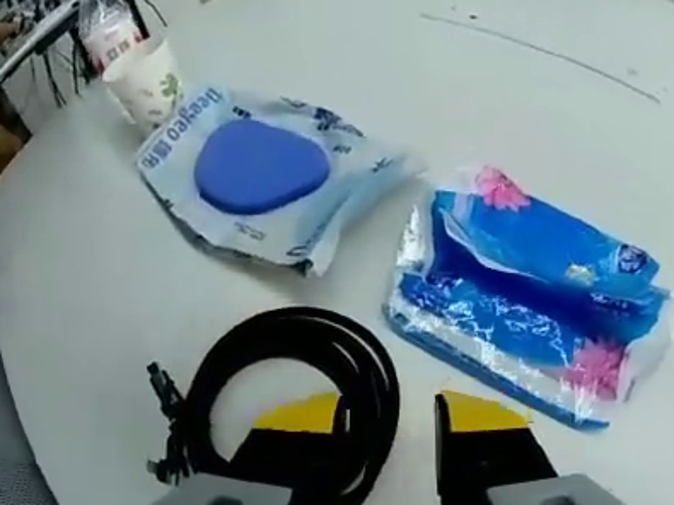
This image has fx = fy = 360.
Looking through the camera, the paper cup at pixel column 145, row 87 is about 245 mm away.
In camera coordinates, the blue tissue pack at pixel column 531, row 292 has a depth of 148 mm.
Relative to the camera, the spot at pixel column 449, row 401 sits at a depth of 96 mm.
